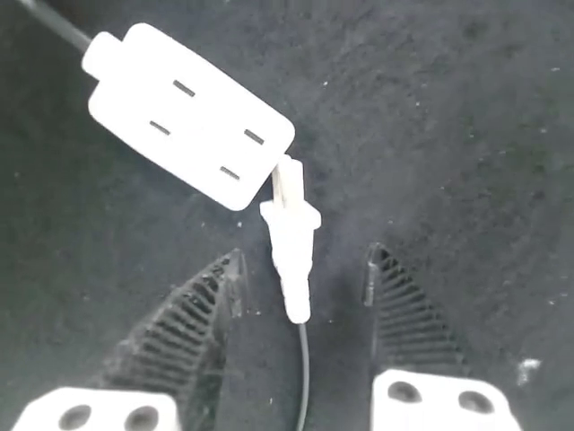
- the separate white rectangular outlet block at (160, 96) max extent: 5.4 cm.
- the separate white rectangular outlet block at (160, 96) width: 2.9 cm.
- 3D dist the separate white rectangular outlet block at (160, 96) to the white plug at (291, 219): 5.2 cm.
